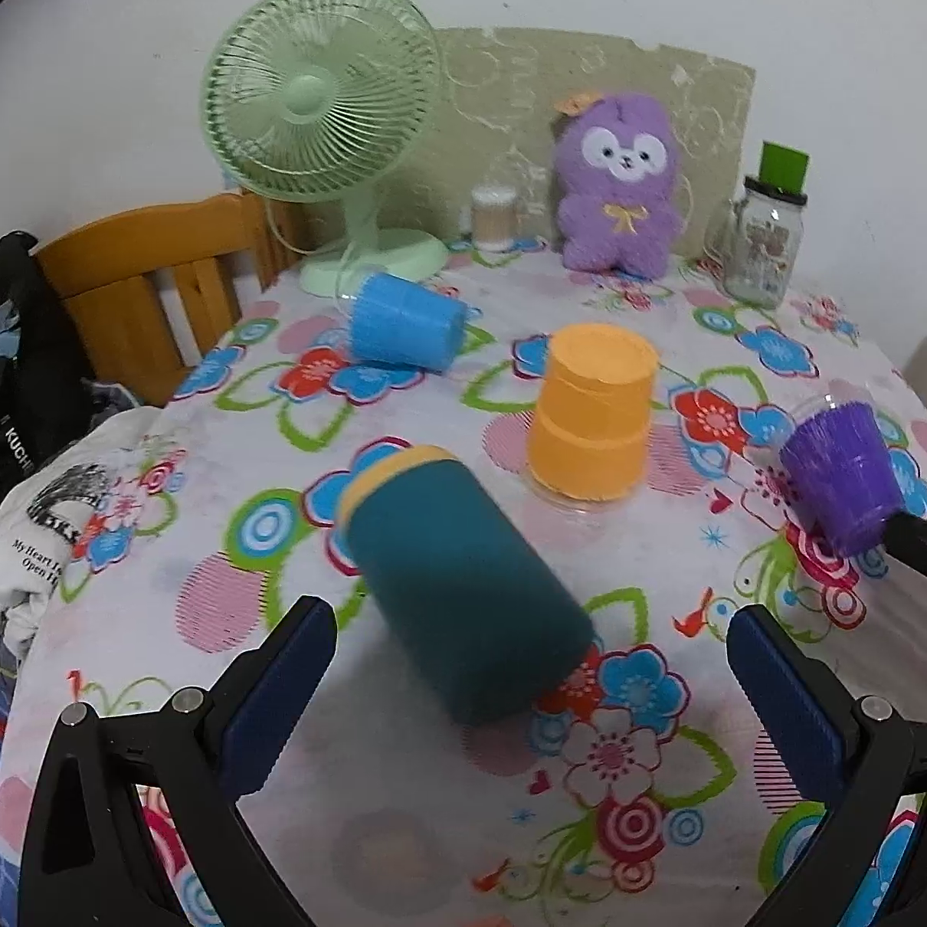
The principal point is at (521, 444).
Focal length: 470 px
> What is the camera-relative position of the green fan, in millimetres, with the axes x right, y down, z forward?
(-159, -296, 251)
